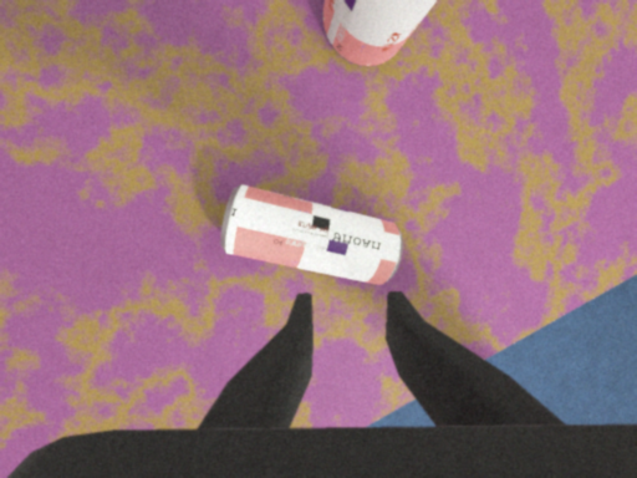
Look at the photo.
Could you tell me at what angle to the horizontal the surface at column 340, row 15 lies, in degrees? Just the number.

90

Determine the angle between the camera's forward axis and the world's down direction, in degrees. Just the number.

11

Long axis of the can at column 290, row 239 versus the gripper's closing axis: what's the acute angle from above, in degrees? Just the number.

15

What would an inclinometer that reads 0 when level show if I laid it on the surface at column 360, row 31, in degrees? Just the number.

90

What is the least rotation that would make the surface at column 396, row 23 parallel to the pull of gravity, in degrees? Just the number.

0

